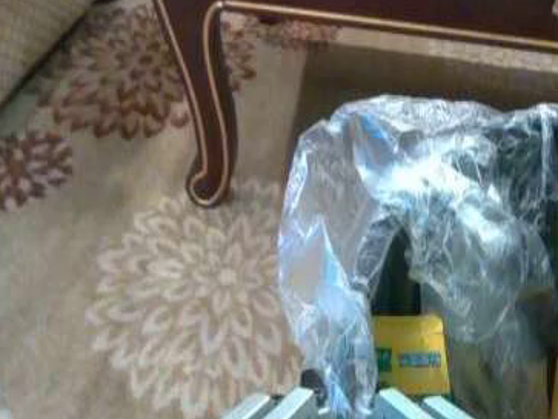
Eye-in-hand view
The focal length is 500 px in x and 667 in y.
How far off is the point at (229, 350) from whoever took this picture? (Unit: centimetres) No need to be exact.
76 cm
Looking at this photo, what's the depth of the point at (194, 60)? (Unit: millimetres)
886 mm
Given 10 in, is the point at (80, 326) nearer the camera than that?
No
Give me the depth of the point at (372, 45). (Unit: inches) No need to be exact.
56 in
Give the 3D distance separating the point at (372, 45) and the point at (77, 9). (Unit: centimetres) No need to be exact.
82 cm
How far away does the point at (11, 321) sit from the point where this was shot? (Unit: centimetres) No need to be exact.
79 cm
